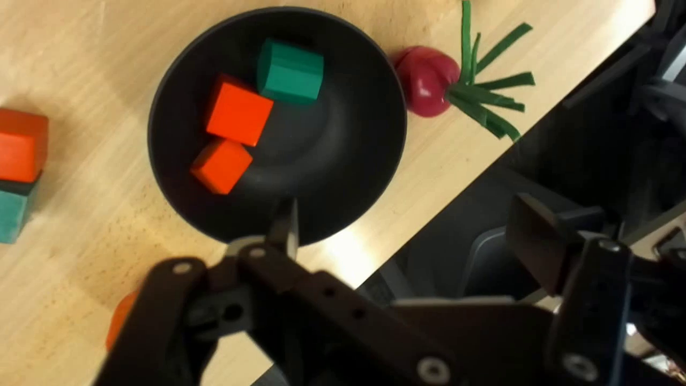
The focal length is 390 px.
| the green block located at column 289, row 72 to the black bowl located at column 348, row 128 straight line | 7.5 cm |
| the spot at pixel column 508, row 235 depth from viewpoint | 16.5 cm |
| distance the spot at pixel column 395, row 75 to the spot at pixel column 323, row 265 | 22.8 cm |
